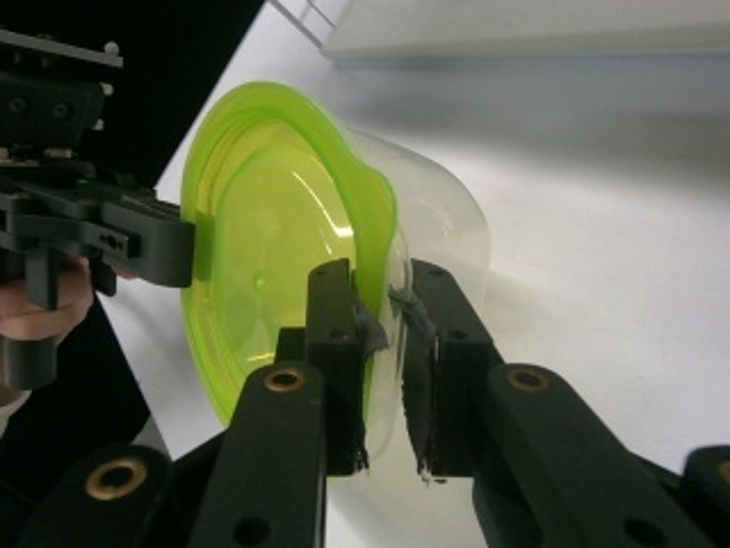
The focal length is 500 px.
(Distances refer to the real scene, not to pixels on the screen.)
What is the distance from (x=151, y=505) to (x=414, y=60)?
279 millimetres

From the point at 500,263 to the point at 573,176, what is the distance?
0.041 m

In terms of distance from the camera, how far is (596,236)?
175 mm

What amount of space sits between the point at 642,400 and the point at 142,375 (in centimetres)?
31.8

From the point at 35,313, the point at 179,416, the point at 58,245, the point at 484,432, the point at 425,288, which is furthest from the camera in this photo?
the point at 179,416

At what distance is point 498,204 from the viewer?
8.15 inches

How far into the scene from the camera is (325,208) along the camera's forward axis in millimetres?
128

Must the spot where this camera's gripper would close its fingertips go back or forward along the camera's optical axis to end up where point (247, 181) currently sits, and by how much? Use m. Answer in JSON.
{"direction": "forward", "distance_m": 0.050}

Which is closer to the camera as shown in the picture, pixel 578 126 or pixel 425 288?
pixel 425 288

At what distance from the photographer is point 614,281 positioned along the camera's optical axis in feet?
0.542

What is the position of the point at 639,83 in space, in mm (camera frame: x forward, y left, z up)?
(185, -100, 69)

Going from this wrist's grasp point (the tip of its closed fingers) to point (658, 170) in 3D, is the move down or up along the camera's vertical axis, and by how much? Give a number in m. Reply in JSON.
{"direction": "up", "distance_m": 0.041}

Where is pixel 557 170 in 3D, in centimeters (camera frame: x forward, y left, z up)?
(19.4, -7.3, 4.0)

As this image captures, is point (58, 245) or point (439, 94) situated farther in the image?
point (439, 94)

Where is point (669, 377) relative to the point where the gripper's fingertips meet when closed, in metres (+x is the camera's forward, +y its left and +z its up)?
(0.032, -0.084, -0.023)

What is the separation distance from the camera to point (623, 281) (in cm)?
16.3

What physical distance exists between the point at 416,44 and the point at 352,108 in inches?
2.23

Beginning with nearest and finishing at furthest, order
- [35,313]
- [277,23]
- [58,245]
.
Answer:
[58,245] → [35,313] → [277,23]

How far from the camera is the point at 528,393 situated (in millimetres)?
68

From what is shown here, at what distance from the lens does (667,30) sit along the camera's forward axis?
0.174 m

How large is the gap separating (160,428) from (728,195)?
310 millimetres

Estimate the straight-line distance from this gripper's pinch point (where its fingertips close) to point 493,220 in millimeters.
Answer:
110

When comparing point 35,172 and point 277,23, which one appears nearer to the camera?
point 35,172

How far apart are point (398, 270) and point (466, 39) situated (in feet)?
0.608

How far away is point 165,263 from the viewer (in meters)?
0.177

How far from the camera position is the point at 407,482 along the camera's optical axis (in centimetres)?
18.6

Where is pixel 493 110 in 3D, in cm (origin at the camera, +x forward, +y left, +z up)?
(22.7, -5.8, 7.4)
